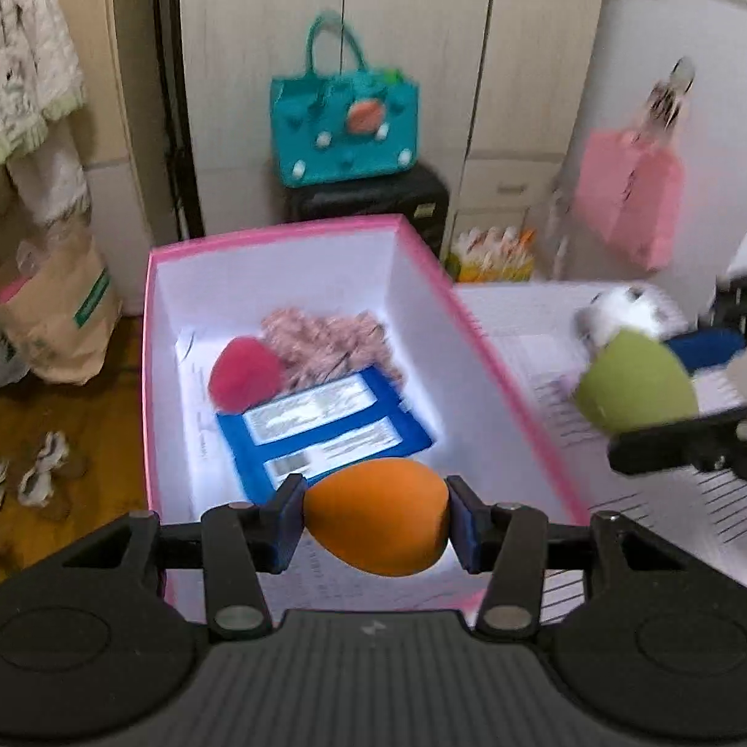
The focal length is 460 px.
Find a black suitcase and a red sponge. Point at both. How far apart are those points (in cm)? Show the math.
Black suitcase: at (417, 192), depth ≈ 93.0 cm
Red sponge: at (246, 375), depth ≈ 34.0 cm
Gap across the image ≈ 44.5 cm
Depth gap = 93.0 − 34.0 = 59.0 cm
Straight-line distance = √(gap across the image² + depth gap²) = √(44.5² + 59.0²) = 73.9 cm
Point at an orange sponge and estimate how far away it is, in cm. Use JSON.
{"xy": [379, 516], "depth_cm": 13.0}
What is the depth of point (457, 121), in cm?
103.5
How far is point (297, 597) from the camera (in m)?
0.269
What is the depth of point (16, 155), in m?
0.620
